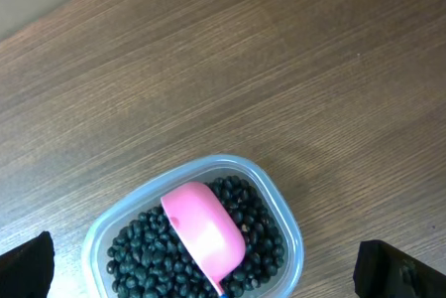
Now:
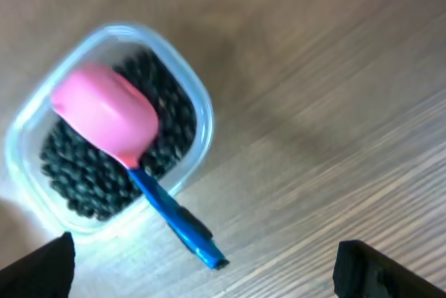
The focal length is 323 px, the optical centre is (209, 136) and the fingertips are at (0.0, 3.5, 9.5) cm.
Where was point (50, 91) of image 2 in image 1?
[148, 195]
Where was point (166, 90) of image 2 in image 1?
[250, 218]
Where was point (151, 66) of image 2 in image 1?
[242, 192]
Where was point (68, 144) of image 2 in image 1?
[145, 247]
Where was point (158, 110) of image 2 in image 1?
[244, 238]
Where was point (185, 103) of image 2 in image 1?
[269, 235]
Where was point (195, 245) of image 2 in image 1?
out of view
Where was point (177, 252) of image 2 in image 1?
out of view
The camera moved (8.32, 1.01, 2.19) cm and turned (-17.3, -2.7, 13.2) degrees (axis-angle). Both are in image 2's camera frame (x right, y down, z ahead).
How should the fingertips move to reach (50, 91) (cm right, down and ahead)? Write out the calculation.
Match in image 1: (148, 195)
Lens distortion: small
With the camera's turn undone = (148, 195) rotated by (17.3, 2.7, -13.2) degrees = (168, 108)
Parallax in x = 168 − 50 = 118 px
Pixels from centre = 168 − 209 = -41 px
Depth = (focal length × move right − pixels from centre × move ahead) ÷ parallax = (323 × 8.32 − (-41) × 2.19) ÷ 118 = (2687.36 − (-89.79)) ÷ 118 = 2777.15 ÷ 118 = 23.5 cm
Right of the camera ≈ -11.8 cm
Down from the camera ≈ -3.3 cm
From the fingertips = (right, down, depth) − fingertips = (-11.8, -3.3, 23.5) − (0.0, 3.5, 9.5) = (-11.8, -6.8, 14.0) cm
If I closed now, would that point be between the fingertips? no
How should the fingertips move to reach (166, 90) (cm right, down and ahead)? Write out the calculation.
Match in image 1: (250, 218)
Lens distortion: small
With the camera's turn undone = (250, 218) rotated by (17.3, 2.7, -13.2) degrees = (271, 107)
Parallax in x = 271 − 166 = 105 px
Pixels from centre = 271 − 209 = 62 px
Depth = (focal length × move right − pixels from centre × move ahead) ÷ parallax = (323 × 8.32 − 62 × 2.19) ÷ 105 = (2687.36 − 135.78) ÷ 105 = 2551.58 ÷ 105 = 24.3 cm
Right of the camera = (x − centre x) × depth ÷ focal length = (166 − 209) × 24.3 ÷ 323 = -3.2 cm
Down from the camera = (y − centre y) × depth ÷ focal length = (90 − 136) × 24.3 ÷ 323 = -3.5 cm
From the fingertips = (right, down, depth) − fingertips = (-3.2, -3.5, 24.3) − (0.0, 3.5, 9.5) = (-3.2, -7.0, 14.8) cm
If I closed now, would that point be between the fingertips? no
